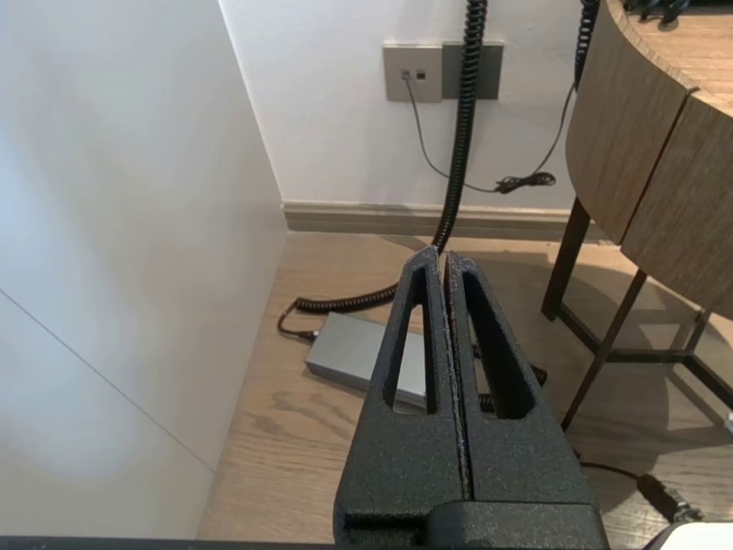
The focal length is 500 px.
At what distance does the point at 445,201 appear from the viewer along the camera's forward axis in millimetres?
834

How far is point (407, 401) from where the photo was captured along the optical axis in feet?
2.446

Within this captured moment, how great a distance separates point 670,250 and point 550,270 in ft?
1.827

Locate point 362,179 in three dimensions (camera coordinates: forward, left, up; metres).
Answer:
(0.903, 0.007, 0.173)

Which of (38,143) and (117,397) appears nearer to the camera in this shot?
(38,143)

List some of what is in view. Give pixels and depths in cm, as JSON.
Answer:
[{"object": "wooden floor", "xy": [308, 465], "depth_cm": 72.3}]

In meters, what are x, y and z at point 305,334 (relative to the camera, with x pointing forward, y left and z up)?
(0.849, 0.102, -0.101)

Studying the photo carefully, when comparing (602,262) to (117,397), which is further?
(602,262)

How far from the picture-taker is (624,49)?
0.338 metres

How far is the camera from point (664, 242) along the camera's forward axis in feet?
1.186

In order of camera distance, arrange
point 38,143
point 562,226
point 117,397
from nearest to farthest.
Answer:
point 38,143, point 117,397, point 562,226

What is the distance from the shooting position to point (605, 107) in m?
0.378

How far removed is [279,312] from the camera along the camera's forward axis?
90.1 cm

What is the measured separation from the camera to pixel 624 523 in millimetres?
640

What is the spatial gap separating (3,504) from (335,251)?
66.4cm

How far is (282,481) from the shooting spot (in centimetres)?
71.4

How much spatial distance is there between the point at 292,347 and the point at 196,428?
0.216 meters

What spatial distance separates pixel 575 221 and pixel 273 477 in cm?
56.7
